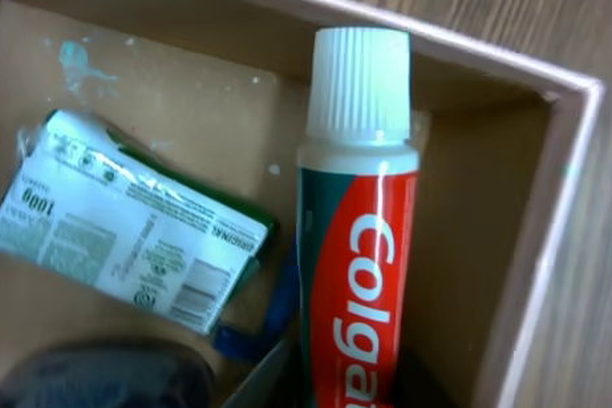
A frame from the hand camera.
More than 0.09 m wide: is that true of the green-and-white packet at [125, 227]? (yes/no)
no
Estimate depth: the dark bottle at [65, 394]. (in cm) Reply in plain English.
From the lens, the dark bottle at [65, 394] is about 14.4 cm away.
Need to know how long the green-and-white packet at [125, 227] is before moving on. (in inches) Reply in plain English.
At full length, the green-and-white packet at [125, 227] measures close to 3.4 in.
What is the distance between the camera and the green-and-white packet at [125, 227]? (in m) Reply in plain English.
From the viewpoint of this photo, the green-and-white packet at [125, 227] is 0.154 m away.
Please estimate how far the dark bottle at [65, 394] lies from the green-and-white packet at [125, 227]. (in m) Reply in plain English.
The distance of the dark bottle at [65, 394] from the green-and-white packet at [125, 227] is about 0.059 m.
